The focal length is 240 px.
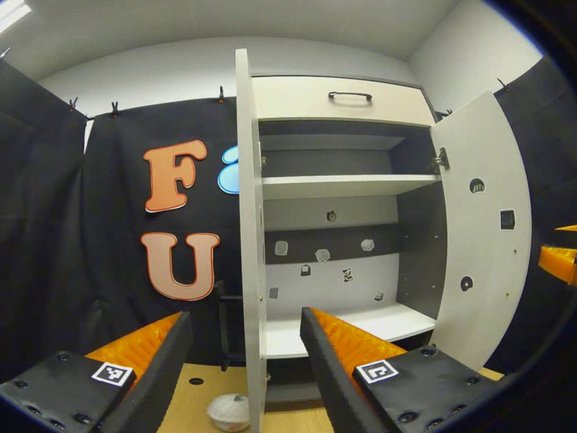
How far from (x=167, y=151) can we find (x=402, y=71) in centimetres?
185.1

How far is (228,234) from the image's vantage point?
735 mm

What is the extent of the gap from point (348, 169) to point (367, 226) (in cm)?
21.2

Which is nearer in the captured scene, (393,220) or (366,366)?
(366,366)

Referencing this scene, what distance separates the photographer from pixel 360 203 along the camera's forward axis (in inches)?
28.59

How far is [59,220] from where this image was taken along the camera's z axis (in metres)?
0.571

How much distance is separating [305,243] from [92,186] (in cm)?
81.2

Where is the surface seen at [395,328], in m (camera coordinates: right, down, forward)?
(0.309, 0.344, 0.533)

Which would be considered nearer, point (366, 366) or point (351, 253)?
point (366, 366)

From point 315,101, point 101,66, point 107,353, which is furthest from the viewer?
point 101,66

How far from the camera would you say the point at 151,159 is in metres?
0.705

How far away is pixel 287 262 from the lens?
724mm

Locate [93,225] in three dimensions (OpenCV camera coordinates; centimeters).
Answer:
(-70.6, 4.8, 64.5)

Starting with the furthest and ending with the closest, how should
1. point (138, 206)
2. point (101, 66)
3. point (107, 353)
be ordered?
point (101, 66) > point (138, 206) > point (107, 353)

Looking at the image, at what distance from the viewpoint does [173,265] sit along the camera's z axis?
710 millimetres

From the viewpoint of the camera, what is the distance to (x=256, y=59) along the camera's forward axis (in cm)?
133.7

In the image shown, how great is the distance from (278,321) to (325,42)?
6.931 ft

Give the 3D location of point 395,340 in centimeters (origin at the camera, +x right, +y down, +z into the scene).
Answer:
(29.5, 35.5, 48.2)

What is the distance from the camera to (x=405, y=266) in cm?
69.1

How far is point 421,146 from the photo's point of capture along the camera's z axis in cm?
56.5

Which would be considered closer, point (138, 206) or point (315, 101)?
point (315, 101)

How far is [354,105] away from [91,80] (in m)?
1.918

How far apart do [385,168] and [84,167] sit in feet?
3.707
